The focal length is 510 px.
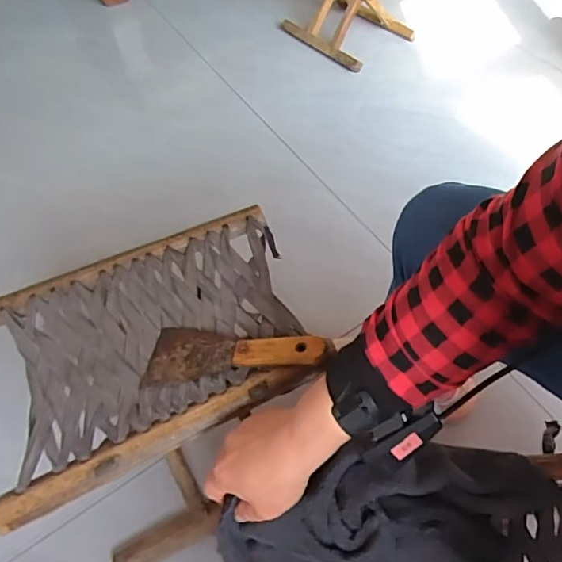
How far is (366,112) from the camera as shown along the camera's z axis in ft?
4.062

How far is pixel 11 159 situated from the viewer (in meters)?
1.285

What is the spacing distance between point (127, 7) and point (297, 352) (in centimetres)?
168.1

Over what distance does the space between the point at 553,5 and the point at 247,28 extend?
1046 mm

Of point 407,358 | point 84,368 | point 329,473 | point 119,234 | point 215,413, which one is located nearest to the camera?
point 407,358

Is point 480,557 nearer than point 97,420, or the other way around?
point 480,557

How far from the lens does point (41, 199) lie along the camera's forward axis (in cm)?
124.8

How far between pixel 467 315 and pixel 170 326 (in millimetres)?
365

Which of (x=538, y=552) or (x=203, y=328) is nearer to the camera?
(x=538, y=552)

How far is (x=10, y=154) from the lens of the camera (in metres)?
1.295

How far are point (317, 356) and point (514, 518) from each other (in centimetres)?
22.4

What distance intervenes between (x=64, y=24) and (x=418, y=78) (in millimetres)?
1311

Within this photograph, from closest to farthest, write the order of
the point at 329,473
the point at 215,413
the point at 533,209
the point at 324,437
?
the point at 533,209 → the point at 324,437 → the point at 329,473 → the point at 215,413

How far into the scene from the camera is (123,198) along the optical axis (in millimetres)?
1228

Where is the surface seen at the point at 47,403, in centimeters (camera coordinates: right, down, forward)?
(-21.4, 11.0, 56.3)

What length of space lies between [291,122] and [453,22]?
66.7 centimetres

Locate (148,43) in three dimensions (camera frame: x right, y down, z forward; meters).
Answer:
(-0.442, -0.819, 1.757)

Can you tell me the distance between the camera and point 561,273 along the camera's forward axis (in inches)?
10.62

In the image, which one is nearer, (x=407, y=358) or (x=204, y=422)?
(x=407, y=358)

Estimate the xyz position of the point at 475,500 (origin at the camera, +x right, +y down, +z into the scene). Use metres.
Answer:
(0.170, 0.185, 0.444)

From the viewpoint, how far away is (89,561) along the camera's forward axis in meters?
0.769

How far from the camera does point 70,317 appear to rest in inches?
23.98

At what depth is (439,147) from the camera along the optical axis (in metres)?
1.144
